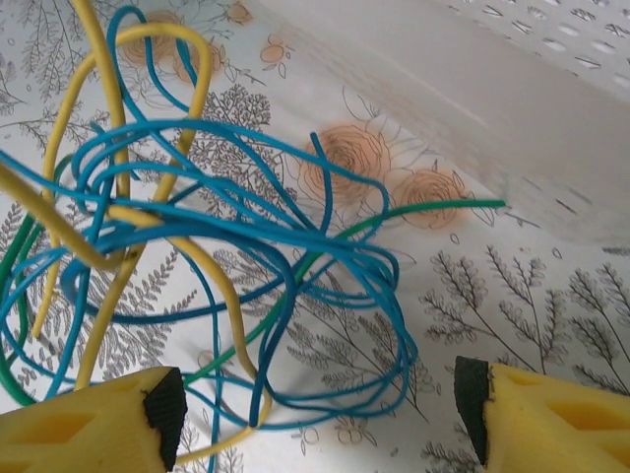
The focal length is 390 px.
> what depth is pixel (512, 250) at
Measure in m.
0.15
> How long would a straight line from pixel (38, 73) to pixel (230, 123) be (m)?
0.14
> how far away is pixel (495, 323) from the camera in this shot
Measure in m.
0.14
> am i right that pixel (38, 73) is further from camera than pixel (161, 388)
yes
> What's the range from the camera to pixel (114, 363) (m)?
0.17
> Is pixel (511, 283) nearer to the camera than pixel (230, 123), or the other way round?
pixel (511, 283)
